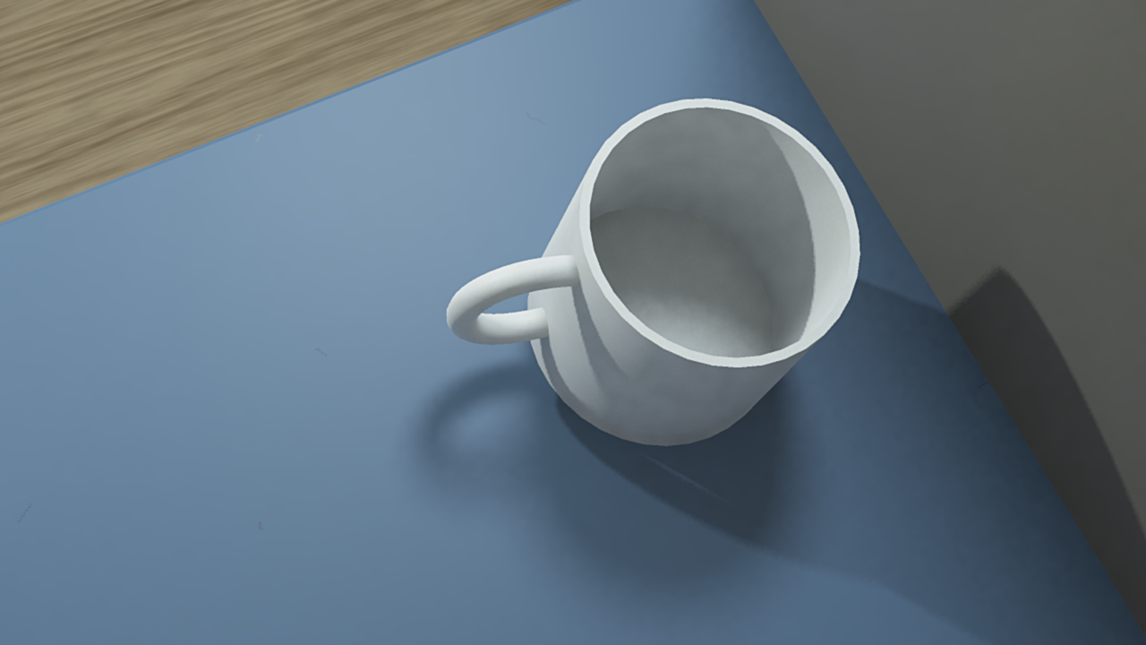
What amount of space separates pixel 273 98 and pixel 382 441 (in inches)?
33.86

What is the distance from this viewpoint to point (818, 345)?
658mm

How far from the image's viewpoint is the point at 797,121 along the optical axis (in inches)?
27.11

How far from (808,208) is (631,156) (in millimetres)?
60

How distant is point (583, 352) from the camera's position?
0.59 metres

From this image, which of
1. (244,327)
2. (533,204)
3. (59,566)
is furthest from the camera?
(533,204)

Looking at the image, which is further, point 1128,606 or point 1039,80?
point 1128,606

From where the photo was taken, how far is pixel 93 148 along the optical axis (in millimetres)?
1380

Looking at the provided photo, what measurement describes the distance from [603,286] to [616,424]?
7.6 cm

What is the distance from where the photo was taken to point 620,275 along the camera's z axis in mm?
646

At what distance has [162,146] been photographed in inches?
54.84

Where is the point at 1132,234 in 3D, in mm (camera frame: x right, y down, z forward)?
(170, -27, 565)

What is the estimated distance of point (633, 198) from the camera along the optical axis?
25.53 inches

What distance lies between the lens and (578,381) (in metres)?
0.61

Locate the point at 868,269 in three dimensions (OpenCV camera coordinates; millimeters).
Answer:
(107, -19, 673)

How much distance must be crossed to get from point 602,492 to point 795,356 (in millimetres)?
91

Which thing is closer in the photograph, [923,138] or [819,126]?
[923,138]
